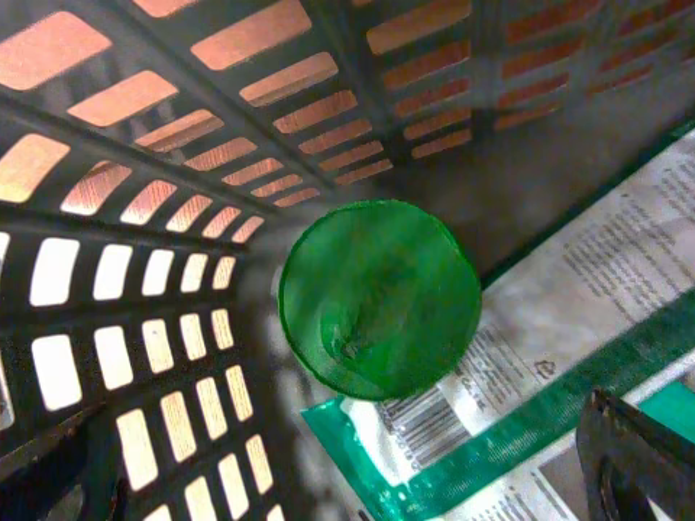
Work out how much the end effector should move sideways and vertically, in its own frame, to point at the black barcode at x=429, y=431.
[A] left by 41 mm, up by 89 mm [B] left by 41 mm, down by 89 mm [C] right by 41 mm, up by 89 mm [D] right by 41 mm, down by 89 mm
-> D
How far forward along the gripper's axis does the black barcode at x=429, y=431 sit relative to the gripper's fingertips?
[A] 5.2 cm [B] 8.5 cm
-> B
